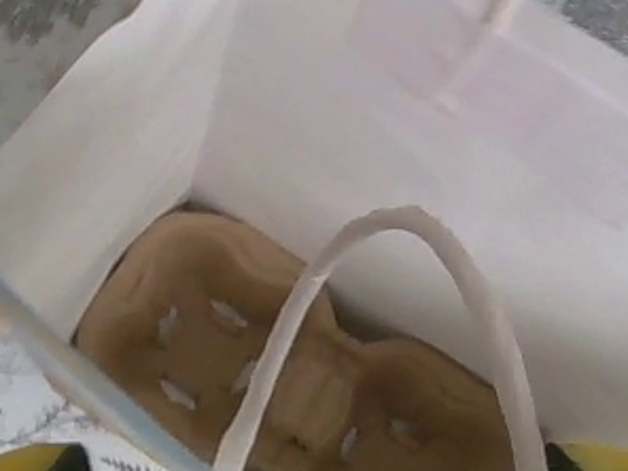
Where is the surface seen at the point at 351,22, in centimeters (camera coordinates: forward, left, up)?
(22.5, -1.0, 5.9)

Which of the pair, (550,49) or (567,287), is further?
(567,287)

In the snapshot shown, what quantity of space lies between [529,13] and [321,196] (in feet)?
0.47

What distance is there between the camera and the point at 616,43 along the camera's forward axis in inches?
20.96

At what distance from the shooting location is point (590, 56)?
0.646 feet

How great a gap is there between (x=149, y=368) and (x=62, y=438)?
59 mm

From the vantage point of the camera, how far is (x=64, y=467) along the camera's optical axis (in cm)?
9.0

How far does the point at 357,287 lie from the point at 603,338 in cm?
12.0

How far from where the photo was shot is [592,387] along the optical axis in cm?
32.7

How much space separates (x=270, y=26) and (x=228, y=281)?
0.17 meters

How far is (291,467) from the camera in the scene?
1.250ft

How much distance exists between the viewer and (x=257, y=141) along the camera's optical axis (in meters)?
0.32

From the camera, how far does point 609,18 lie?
537 millimetres

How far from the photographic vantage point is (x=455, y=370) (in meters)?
0.39

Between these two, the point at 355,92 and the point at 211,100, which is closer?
the point at 355,92

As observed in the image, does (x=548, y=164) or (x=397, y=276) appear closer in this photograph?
(x=548, y=164)

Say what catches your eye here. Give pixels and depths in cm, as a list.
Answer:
- brown pulp cup carrier (315,410): 38.7 cm

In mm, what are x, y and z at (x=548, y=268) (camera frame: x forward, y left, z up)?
(277, -78, -11)
